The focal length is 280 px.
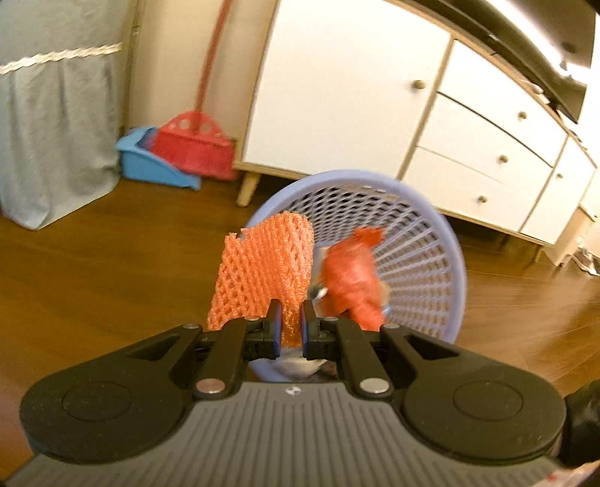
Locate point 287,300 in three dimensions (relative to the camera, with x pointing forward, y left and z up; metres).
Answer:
(0.139, 0.005, -0.031)

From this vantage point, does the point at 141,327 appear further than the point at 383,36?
No

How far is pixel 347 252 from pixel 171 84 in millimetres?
796

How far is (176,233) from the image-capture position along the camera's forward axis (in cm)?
55.3

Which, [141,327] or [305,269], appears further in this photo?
[141,327]

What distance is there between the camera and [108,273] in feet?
1.372

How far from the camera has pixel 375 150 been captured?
0.598 metres

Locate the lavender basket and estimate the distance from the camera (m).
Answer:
(443, 240), 0.261 m

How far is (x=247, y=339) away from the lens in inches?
3.62

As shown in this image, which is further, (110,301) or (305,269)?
(110,301)

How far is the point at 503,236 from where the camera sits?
3.449 feet

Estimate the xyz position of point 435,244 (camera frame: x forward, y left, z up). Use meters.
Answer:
(0.271, -0.148, -0.007)

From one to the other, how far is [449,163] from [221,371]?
732 mm

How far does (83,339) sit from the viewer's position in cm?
30.5

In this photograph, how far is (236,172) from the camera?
76.1cm

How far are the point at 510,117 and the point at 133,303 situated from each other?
95.9 cm

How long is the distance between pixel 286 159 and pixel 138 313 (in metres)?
0.435

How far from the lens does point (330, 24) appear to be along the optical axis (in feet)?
1.373
